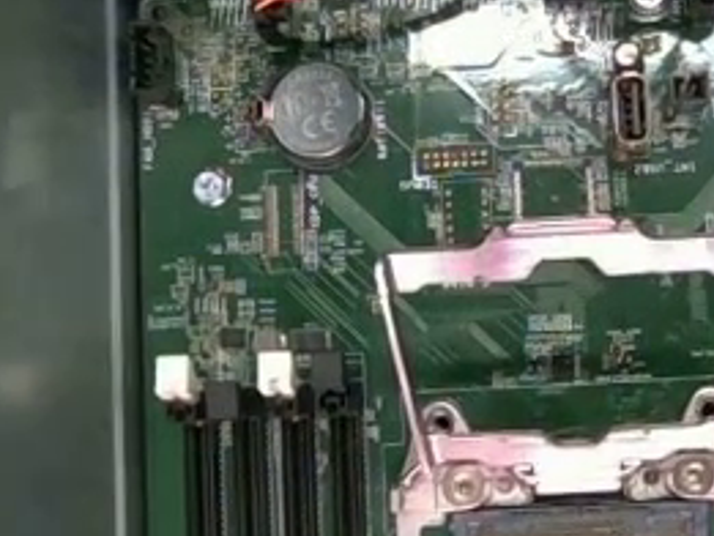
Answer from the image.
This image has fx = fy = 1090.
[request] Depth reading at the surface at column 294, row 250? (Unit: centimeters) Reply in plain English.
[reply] Maybe 23.4cm.
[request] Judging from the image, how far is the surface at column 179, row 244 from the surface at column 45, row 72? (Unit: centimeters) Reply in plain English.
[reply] approx 4.6cm
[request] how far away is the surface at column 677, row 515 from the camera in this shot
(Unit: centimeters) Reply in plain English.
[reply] Its depth is about 21.0cm.
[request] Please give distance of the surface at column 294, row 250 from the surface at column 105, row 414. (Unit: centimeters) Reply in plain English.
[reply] About 5.0cm, straight-line.
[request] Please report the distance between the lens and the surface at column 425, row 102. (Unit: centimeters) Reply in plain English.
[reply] Depth: 23.1cm.
